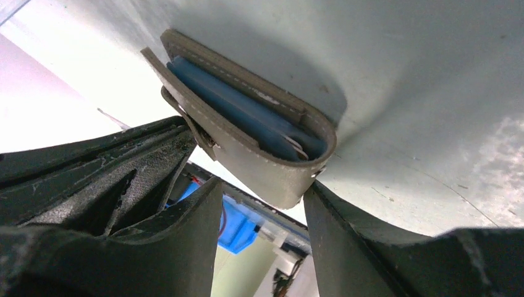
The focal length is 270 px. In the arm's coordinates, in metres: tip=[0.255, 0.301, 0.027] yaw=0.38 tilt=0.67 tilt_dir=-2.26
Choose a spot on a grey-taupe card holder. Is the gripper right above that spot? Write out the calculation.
Grey-taupe card holder: pixel (262, 132)
Spot straight below the gripper: (276, 161)
Error right in the picture ~ 0.000 m
Error up in the picture ~ 0.062 m
Picture right, in the arm's axes = (cos(yaw), sin(yaw)) = (cos(0.38), sin(0.38)) = (0.929, 0.371)
Picture up, in the arm's axes = (-sin(yaw), cos(yaw)) = (-0.371, 0.929)
Move = error right * picture right + error up * picture up = 0.000 * (0.929, 0.371) + 0.062 * (-0.371, 0.929) = (-0.023, 0.058) m
Goal = tip + move = (0.255, 0.301) + (-0.023, 0.058) = (0.232, 0.359) m
Distance to move = sqrt((-0.023)**2 + 0.058**2) = 0.062 m
Lined up (within 0.02 m)? 0.062 >= 0.02, so no
